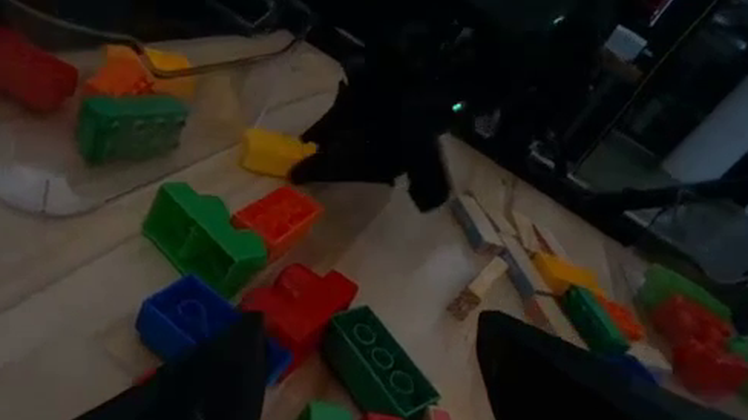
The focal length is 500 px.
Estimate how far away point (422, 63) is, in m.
0.348
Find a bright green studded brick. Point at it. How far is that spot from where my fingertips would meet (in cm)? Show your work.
Where the fingertips would meet: at (377, 336), depth: about 11.0 cm
Bright green studded brick: at (129, 127), depth: about 30.6 cm
Ahead = object depth - fingertip depth = 30.6 - 11.0 = 19.6 cm
Right of the fingertips: about -13.5 cm
Down from the fingertips: about -9.5 cm
Straight-line distance = sqrt(ahead^2 + right^2 + down^2) = sqrt(19.6^2 + (-13.5)^2 + (-9.5)^2) = 25.6 cm
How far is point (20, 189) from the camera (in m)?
0.270
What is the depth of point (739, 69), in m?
4.172
